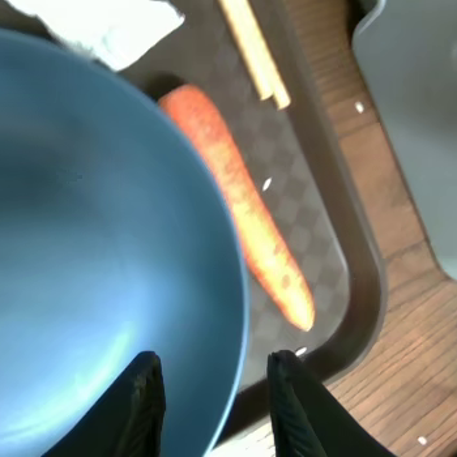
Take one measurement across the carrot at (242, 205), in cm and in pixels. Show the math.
True span ≈ 13.6 cm
Endpoints: (178, 87), (310, 328)
Apparent span = √((310 − 178)² + (328 − 87)²) = 275 px
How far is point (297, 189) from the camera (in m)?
0.23
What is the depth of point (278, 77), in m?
0.23
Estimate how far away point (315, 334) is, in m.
0.23
